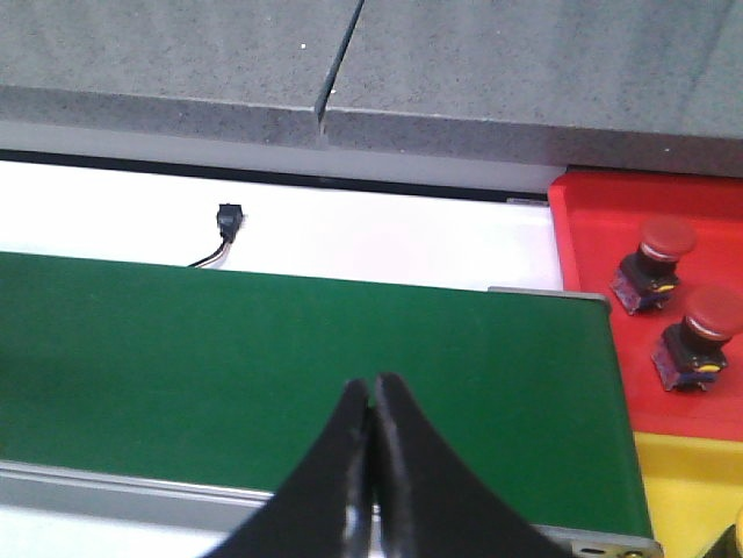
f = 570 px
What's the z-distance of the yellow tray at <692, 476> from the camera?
359 millimetres.

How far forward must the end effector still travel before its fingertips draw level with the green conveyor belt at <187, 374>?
199 millimetres.

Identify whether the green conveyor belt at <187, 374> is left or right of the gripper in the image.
Left.

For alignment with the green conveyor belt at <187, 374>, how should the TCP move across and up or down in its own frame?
Left by 112 millimetres, then down by 110 millimetres.

